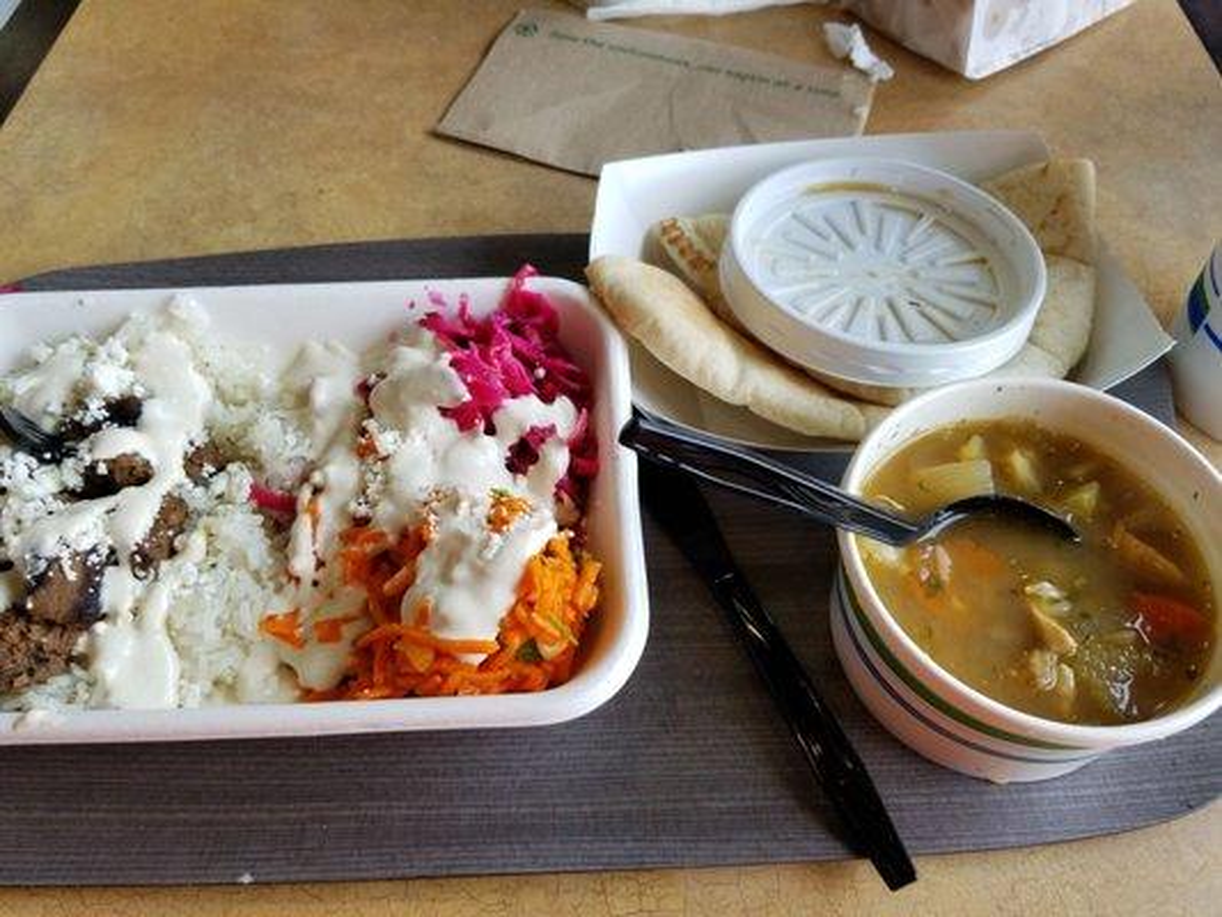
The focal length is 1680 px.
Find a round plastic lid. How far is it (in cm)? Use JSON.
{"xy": [881, 271], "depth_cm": 60.7}
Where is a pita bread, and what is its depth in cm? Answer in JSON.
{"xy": [718, 351], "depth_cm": 57.4}
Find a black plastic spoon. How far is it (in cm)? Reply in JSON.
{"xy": [812, 489], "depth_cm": 51.0}
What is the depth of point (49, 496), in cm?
53.5
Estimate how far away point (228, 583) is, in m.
0.531
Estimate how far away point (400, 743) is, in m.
0.520
